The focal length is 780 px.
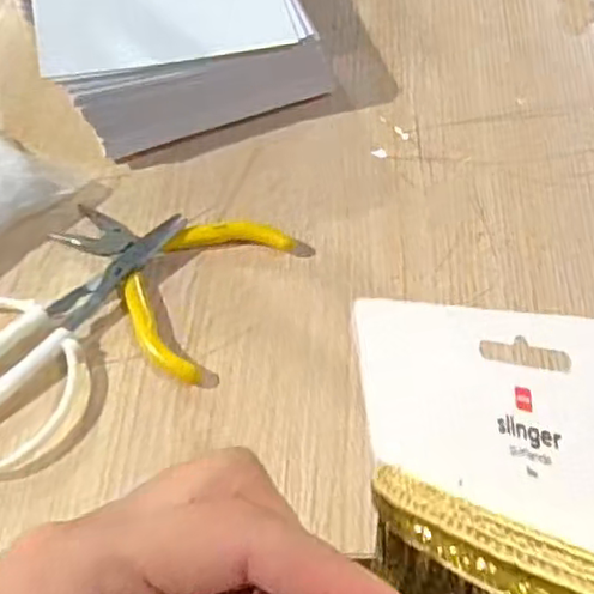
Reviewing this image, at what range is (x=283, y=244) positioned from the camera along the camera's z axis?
1.302 ft

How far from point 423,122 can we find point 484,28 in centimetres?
9.3

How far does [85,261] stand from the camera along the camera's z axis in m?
0.409

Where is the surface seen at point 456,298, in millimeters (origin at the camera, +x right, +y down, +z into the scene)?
(80, 1, 381)

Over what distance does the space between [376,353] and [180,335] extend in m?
0.151

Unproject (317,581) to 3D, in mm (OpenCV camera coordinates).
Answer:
(5, 64, 181)

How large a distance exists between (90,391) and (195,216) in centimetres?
10.5

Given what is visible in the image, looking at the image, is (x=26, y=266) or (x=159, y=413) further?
(x=26, y=266)

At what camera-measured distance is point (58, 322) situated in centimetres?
38.2

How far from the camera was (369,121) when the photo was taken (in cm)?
44.2

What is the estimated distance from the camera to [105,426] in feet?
1.201

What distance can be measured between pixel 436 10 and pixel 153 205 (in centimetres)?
22.4

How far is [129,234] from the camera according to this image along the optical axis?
0.413 metres

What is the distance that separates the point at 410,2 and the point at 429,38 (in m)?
0.035

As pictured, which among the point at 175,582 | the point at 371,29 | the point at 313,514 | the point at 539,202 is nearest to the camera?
the point at 175,582

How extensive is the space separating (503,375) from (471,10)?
360 millimetres

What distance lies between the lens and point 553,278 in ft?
1.257

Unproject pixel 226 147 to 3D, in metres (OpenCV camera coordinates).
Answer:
(-0.038, -0.084, 0.443)

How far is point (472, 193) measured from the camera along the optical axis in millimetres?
413

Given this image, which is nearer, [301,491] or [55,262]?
[301,491]

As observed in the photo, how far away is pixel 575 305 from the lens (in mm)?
374

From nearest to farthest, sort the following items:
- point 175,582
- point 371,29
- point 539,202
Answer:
point 175,582
point 539,202
point 371,29

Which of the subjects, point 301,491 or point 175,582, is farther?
point 301,491
